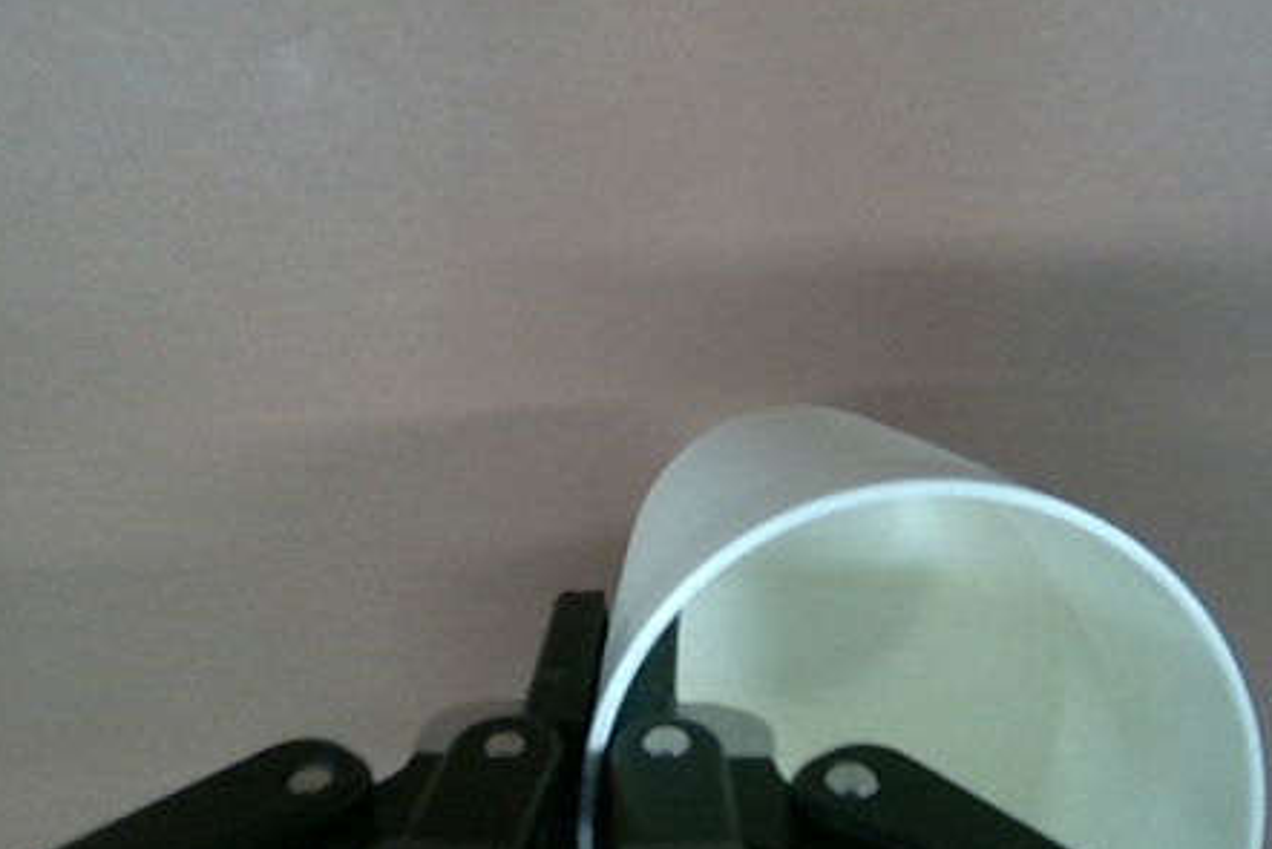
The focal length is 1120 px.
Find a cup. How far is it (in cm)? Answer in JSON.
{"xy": [867, 588], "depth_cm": 19.8}
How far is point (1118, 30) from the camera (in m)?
0.25
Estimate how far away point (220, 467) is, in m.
0.24
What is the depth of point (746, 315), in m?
0.25
